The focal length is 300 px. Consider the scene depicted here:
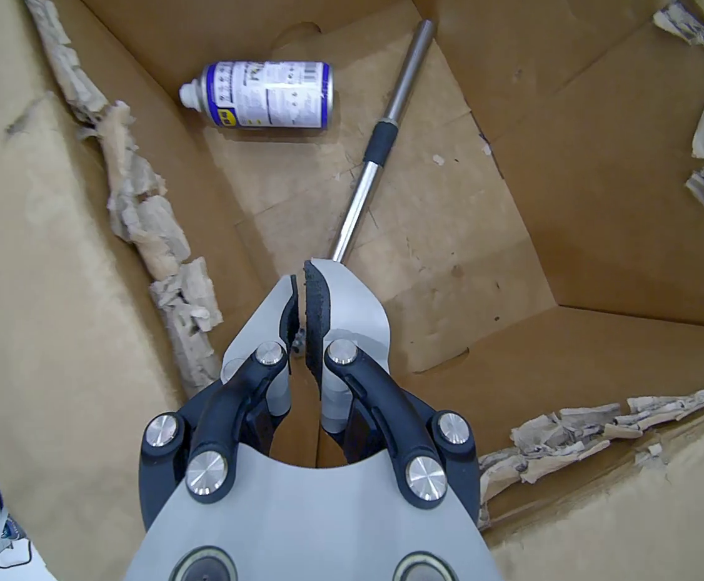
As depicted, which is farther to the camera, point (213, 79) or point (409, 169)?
point (409, 169)

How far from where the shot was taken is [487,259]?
0.853 feet

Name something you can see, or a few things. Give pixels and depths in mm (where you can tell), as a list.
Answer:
- silver telescopic rod (382, 136): 227 mm
- rims (150, 251)

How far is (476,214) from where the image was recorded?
0.256 m

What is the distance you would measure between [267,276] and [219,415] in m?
0.188

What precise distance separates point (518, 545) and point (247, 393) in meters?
0.111

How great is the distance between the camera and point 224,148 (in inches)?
9.37

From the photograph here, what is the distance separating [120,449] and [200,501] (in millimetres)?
67

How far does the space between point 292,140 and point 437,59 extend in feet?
0.464

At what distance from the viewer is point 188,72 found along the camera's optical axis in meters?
0.193

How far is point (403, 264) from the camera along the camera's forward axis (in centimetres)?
25.6

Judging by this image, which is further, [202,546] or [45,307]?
[45,307]

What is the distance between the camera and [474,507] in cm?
6.5

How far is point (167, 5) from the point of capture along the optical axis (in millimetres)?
141

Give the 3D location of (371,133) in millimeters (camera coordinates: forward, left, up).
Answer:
(245, -15, 131)

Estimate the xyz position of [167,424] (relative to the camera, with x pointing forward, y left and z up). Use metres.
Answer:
(0.069, 0.044, -0.032)

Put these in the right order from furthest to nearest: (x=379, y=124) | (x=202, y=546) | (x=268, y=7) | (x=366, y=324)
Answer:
(x=379, y=124)
(x=268, y=7)
(x=366, y=324)
(x=202, y=546)

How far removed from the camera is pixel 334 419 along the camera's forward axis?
91mm
